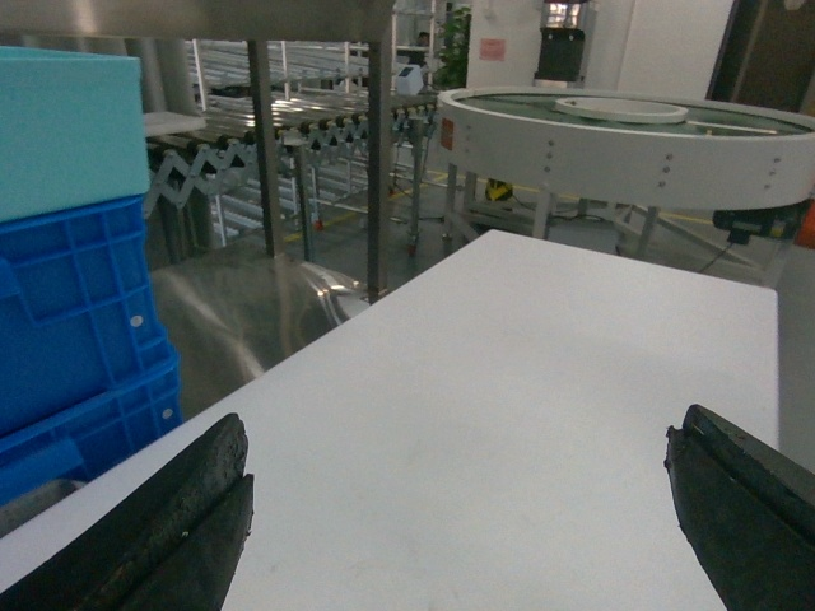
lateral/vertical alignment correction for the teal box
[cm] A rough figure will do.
left: 25cm; up: 0cm

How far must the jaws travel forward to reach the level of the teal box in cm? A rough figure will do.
30cm

